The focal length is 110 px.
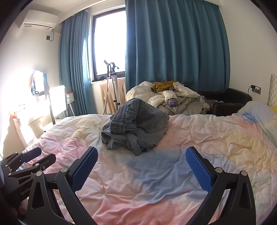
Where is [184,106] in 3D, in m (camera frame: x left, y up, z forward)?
(-0.441, 0.100, 1.002)

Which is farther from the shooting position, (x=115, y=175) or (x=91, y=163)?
(x=115, y=175)

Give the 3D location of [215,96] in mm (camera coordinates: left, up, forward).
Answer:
(-1181, 317, 1344)

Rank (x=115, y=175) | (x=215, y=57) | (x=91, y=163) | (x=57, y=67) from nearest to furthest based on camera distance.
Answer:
(x=91, y=163) → (x=115, y=175) → (x=215, y=57) → (x=57, y=67)

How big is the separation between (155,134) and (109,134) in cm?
19.4

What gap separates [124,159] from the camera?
14.25 inches

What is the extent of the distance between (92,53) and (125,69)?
2.520 feet

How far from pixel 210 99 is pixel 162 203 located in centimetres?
152.4

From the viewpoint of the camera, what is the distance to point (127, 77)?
4.662 ft

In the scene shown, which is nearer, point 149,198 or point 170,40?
point 149,198

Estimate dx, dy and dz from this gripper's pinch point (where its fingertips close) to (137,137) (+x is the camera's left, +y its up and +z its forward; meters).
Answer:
(0.016, -0.045, 0.267)

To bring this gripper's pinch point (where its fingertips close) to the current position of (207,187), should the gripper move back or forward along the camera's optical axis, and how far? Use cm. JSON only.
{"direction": "back", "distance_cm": 7.3}

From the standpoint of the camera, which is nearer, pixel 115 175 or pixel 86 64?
pixel 115 175

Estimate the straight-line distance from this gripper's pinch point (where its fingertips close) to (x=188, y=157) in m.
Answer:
0.059

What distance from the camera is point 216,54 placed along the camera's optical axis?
3.713 ft

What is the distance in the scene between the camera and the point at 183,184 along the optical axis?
9.56 inches

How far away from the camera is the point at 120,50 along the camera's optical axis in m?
1.440

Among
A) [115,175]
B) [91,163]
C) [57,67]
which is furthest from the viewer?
[57,67]

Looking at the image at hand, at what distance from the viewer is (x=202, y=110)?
1.021m

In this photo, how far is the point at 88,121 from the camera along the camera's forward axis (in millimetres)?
567

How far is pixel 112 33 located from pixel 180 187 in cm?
201.5

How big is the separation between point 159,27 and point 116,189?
1715 mm

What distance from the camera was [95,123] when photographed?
21.97 inches

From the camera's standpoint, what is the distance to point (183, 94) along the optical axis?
1.024 metres

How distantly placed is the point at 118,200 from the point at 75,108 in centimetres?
188.5

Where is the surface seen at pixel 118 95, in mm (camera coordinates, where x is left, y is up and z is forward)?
(293, 268, 1326)

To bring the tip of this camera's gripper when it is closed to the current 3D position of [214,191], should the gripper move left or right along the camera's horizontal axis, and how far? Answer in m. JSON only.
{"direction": "right", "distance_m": 0.046}
